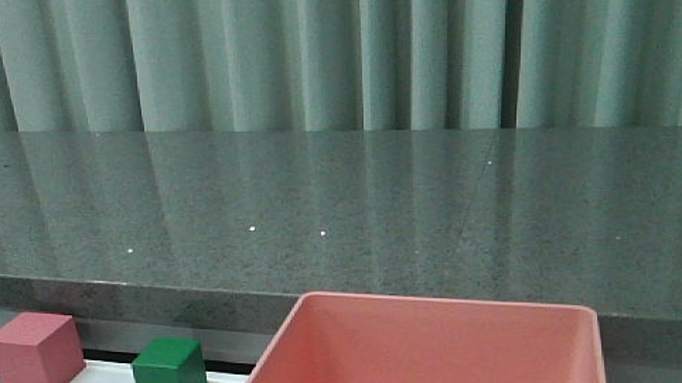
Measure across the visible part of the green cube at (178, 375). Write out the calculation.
Actual span: about 6.7 cm
Edge pixels: (133, 375), (205, 375)
Apparent span = 205 - 133 = 72 px
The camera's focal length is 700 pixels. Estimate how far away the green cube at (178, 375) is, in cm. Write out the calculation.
Depth = focal length * actual span / apparent span = 700 * 6.7 / 72 = 65.1 cm
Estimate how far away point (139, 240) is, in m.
0.79
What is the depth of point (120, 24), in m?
1.30
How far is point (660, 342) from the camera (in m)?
0.55
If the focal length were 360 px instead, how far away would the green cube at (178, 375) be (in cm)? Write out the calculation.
Depth = focal length * actual span / apparent span = 360 * 6.7 / 72 = 33.5 cm
